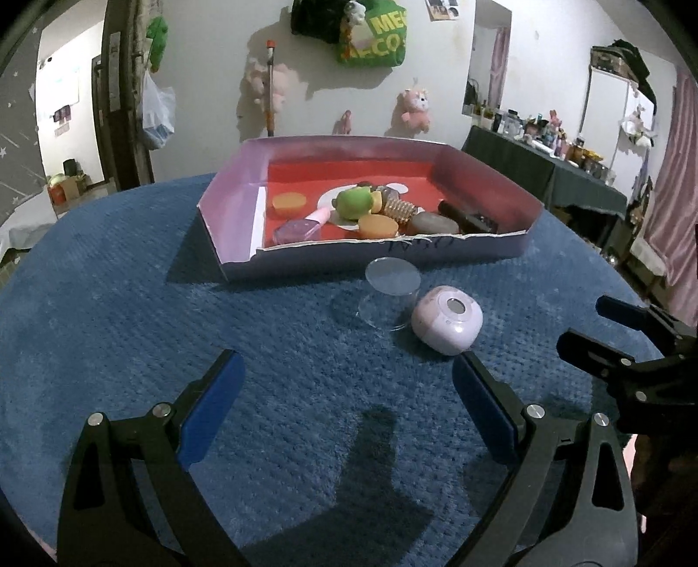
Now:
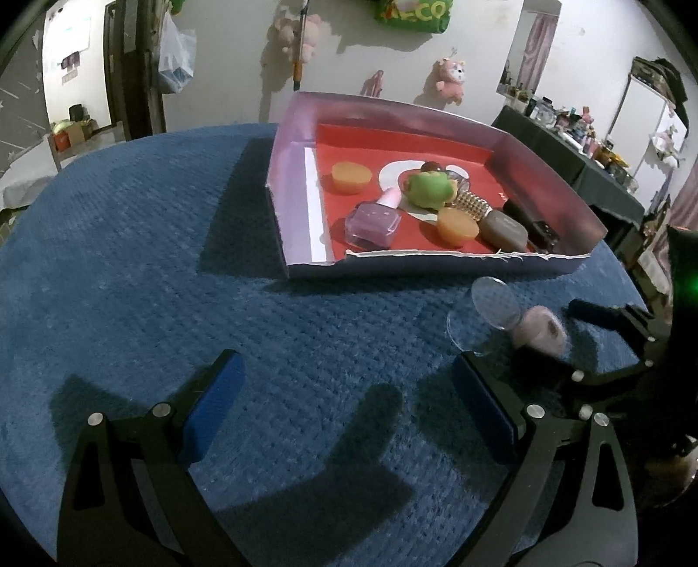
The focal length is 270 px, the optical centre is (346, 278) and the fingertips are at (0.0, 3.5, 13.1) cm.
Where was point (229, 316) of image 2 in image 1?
[182, 309]
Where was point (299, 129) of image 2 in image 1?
[254, 172]
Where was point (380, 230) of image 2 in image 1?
[299, 236]
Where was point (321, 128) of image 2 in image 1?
[272, 168]
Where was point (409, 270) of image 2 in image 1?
[319, 263]
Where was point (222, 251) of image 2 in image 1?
[183, 267]
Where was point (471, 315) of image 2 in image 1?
[387, 298]
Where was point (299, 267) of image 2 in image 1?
[227, 266]
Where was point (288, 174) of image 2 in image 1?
[240, 209]
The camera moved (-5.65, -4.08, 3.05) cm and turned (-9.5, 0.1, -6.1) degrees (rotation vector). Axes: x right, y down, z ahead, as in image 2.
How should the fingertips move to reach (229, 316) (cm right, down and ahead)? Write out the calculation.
Same point in image 1: (182, 309)
Lens distortion: large, but it mostly cancels out here
Corrected for the turn = (182, 309) rotated by (9.5, -0.1, 6.1) degrees = (181, 247)
Disparity in y = 247 − 316 = -69 px
Pixels from centre = 247 − 278 = -31 px
Depth = (focal length × move down − pixels from centre × move ahead) ÷ disparity = (270 × (-4.08) − (-31) × 3.05) ÷ (-69) = (-1101.6 − (-94.55)) ÷ (-69) = -1007.05 ÷ (-69) = 14.6 cm
Right of the camera ≈ -6.9 cm
Down from the camera ≈ 2.2 cm
From the fingertips = (right, down, depth) − fingertips = (-6.9, 2.2, 14.6) − (0.0, 3.5, 13.1) = (-6.9, -1.3, 1.5) cm
Between the fingers? no
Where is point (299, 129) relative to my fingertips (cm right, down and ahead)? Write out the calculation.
Same point in image 1: (254, 172)
Lens distortion: too large to triangulate
Estimated depth ≈ 28.5 cm
Right of the camera ≈ -5.7 cm
Down from the camera ≈ -17.9 cm
From the fingertips = (right, down, depth) − fingertips = (-5.7, -17.9, 28.5) − (0.0, 3.5, 13.1) = (-5.7, -21.4, 15.4) cm
Between the fingers? no
